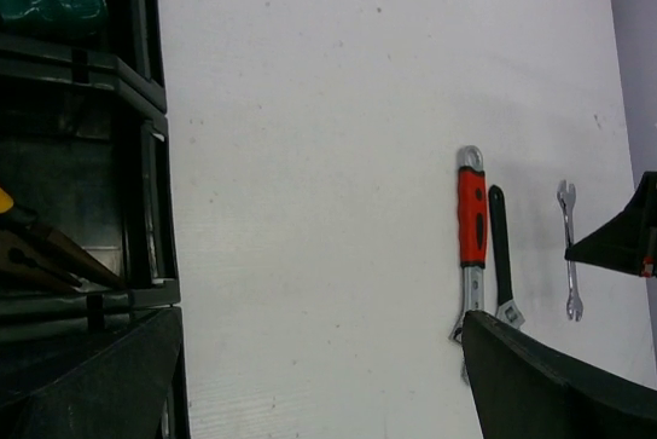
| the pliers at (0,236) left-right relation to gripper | Left. |
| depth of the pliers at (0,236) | 23.5 cm. |
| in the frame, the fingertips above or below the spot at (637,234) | Below. |
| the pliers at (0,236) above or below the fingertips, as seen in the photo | Above. |
